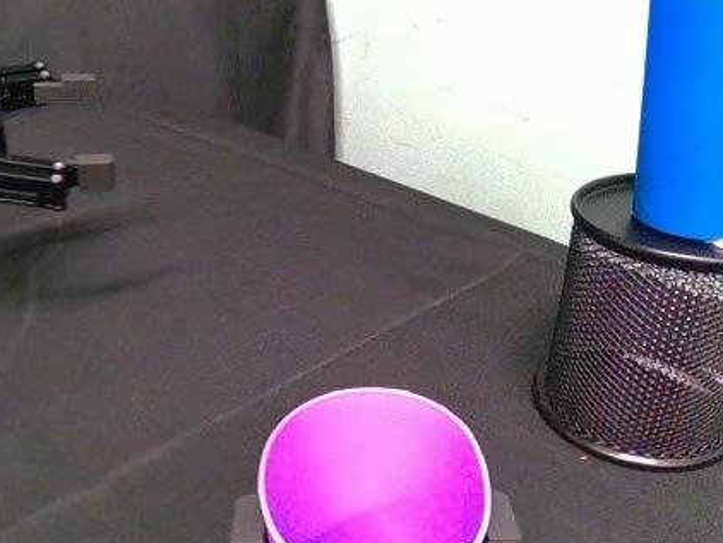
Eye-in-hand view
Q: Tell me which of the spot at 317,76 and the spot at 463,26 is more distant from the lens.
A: the spot at 317,76
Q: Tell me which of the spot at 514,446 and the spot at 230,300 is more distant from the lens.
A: the spot at 230,300
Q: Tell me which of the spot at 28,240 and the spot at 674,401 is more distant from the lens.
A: the spot at 28,240
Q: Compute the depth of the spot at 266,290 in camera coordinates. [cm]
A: 41.1 cm
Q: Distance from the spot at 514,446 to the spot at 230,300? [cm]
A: 18.9 cm
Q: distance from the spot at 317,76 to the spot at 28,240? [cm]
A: 59.9 cm
